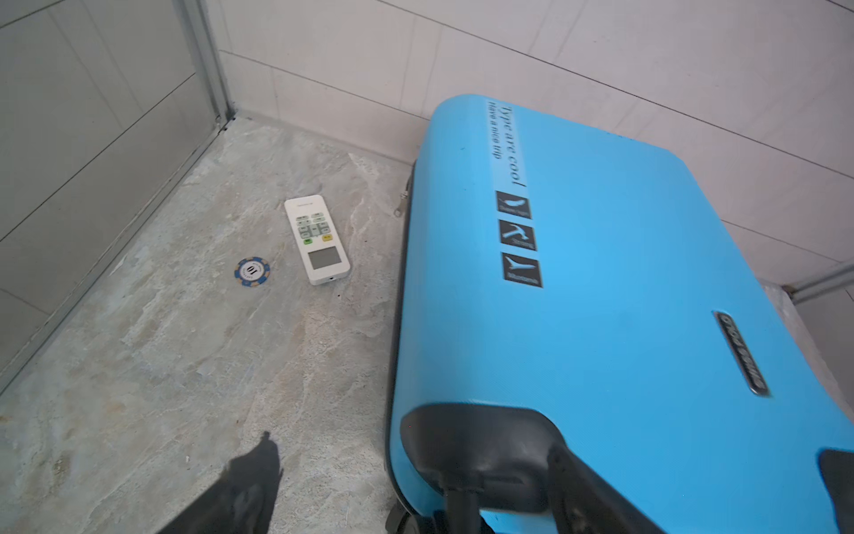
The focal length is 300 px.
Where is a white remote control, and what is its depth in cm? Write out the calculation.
Location: (318, 241)
Endpoints: (297, 244), (336, 231)
Size in the image = sqrt((336 - 297)^2 + (244 - 231)^2) = 41 px
Real size ≈ 5.3 cm
Distance from the camera = focal length * real size / size in the image = 300 * 5.3 / 41 = 38.8 cm
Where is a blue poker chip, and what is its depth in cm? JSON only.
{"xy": [253, 268], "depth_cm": 38.0}
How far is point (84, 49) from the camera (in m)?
0.315
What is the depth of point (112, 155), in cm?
36.0
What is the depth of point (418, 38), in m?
0.414
